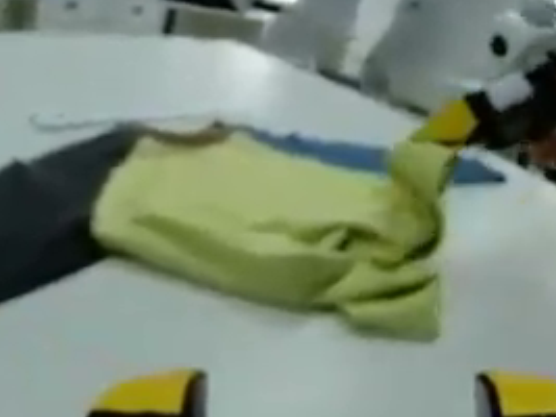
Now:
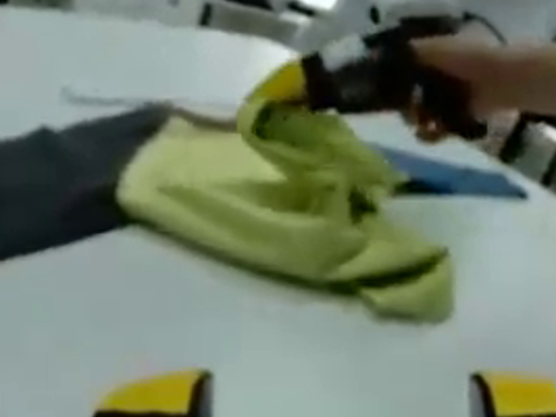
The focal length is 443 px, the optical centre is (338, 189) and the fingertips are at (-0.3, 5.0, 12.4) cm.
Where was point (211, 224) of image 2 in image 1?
[190, 251]
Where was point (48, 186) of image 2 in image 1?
[24, 224]
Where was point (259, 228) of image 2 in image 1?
[239, 251]
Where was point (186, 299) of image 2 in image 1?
[171, 331]
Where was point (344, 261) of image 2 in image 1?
[331, 282]
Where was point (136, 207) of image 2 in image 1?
[111, 240]
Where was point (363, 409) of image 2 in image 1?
out of view
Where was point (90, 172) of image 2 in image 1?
[63, 205]
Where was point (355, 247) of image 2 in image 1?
[340, 267]
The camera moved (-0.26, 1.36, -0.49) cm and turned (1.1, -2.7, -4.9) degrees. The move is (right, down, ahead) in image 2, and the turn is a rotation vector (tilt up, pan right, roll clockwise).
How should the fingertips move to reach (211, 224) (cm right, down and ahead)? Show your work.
In image 1: (190, 251)
Lens distortion: small
Corrected for the turn = (190, 251) rotated by (-1.1, 2.7, 4.9) degrees = (207, 247)
Disparity in y = 247 − 224 = 23 px
Pixels from centre = 247 − 189 = 58 px
Depth = (focal length × move down − pixels from centre × move ahead) ÷ disparity = (443 × 1.36 − 58 × (-0.49)) ÷ 23 = (602.48 − (-28.42)) ÷ 23 = 630.9 ÷ 23 = 27.4 cm
Right of the camera ≈ -8.1 cm
Down from the camera ≈ 2.2 cm
Offset = (right, down, depth) − fingertips = (-8.1, 2.2, 27.4) − (-0.3, 5.0, 12.4) = (-7.8, -2.8, 15.0) cm
If I closed now, would that point be between the fingertips? no
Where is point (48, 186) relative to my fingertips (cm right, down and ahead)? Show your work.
In image 1: (24, 224)
Lens distortion: too large to triangulate
Depth by eye ≈ 25.3 cm
Right of the camera ≈ -19.5 cm
Down from the camera ≈ -0.2 cm
Offset = (right, down, depth) − fingertips = (-19.5, -0.2, 25.3) − (-0.3, 5.0, 12.4) = (-19.2, -5.2, 12.9) cm
If I closed now, would that point be between the fingertips? no
